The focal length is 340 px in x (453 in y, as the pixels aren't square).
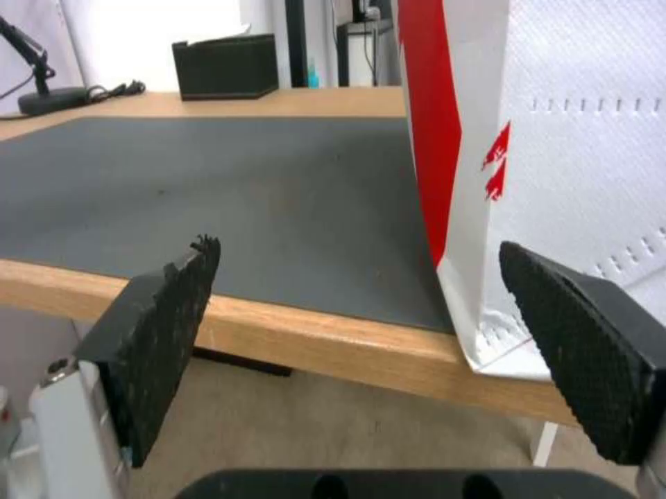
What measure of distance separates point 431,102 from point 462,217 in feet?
0.180

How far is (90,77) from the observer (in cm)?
101.6

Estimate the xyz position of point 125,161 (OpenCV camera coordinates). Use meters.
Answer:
(-0.302, -0.093, 0.486)

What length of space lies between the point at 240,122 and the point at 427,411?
88.7cm

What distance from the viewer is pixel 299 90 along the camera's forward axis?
2.680 ft

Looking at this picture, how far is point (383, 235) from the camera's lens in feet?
0.947

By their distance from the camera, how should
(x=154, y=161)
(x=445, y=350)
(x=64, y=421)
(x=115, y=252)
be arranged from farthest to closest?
1. (x=154, y=161)
2. (x=115, y=252)
3. (x=445, y=350)
4. (x=64, y=421)

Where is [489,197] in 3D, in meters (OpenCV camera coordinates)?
(0.078, -0.019, 0.170)

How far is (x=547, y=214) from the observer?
0.549 ft

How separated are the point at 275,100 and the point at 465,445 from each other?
2.958 feet

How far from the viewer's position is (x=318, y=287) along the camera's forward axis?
0.808 ft

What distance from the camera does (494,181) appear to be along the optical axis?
0.168 meters

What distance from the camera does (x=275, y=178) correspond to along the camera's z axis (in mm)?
396

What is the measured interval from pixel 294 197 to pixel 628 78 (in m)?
0.267

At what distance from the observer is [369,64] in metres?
1.920

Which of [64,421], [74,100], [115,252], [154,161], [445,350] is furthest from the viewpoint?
[74,100]

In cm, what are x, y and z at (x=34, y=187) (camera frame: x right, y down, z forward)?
(-38.9, -5.8, 43.6)

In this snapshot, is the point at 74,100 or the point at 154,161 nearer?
the point at 154,161

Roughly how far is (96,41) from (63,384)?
3.913 feet

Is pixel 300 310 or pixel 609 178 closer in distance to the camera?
pixel 609 178

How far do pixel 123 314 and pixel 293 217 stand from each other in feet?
0.787

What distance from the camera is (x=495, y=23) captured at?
0.507 ft

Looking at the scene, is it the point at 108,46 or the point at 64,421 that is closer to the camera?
the point at 64,421
